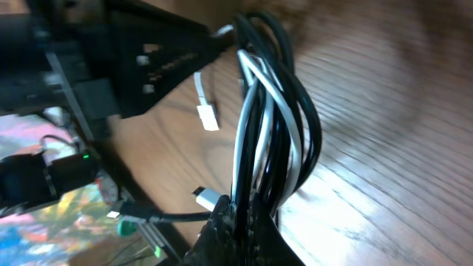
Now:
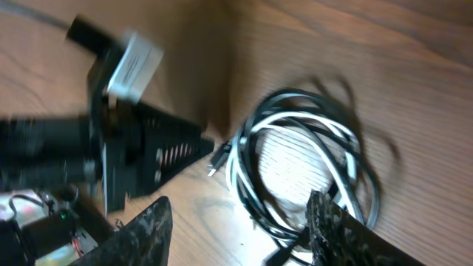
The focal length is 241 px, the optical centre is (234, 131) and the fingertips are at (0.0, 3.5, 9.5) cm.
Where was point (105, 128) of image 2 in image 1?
[54, 29]
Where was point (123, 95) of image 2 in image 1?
out of view
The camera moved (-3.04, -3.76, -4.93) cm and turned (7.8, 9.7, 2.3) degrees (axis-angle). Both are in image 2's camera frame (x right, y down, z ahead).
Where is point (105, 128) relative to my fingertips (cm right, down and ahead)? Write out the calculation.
In image 1: (54, 29)
Lens distortion: small
With the camera's turn undone = (54, 29) rotated by (-7.8, -9.7, -2.3) degrees = (-12, 62)
Parallax in x = -12 - 105 = -117 px
Pixels from centre = -12 - 234 = -246 px
Depth = (focal length * move right - pixels from centre * move ahead) / parallax = (241 * (-3.04) - (-246) * (-4.93)) / (-117) = (-732.64 - 1212.78) / (-117) = -1945.42 / (-117) = 16.6 cm
Right of the camera = (x - centre x) * depth / focal length = (105 - 234) * 16.6 / 241 = -8.9 cm
Down from the camera = (y - centre y) * depth / focal length = (128 - 131) * 16.6 / 241 = -0.2 cm
Offset = (right, down, depth) - fingertips = (-8.9, -0.2, 16.6) - (0.0, 3.5, 9.5) = (-8.9, -3.7, 7.1) cm
Between the fingers? no
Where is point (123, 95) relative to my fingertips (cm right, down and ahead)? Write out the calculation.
In image 1: out of view, so can't triangulate
Depth by eye ~ 17.0 cm
Right of the camera = (x - centre x) * depth / focal length = (123 - 234) * 17.0 / 241 = -7.8 cm
Down from the camera = (y - centre y) * depth / focal length = (95 - 131) * 17.0 / 241 = -2.5 cm
Offset = (right, down, depth) - fingertips = (-7.8, -2.5, 17.0) - (0.0, 3.5, 9.5) = (-7.8, -6.0, 7.5) cm
Between the fingers? no
